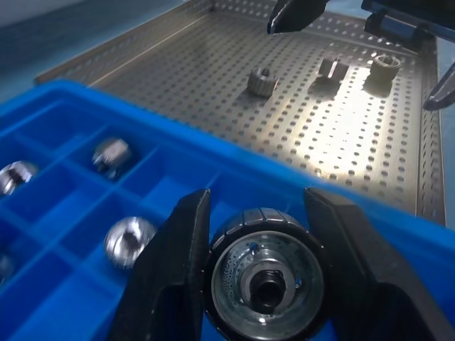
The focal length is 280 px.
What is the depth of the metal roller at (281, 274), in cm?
7.8
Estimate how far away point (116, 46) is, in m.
0.391
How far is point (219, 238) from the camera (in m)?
0.083
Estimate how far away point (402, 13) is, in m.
0.146
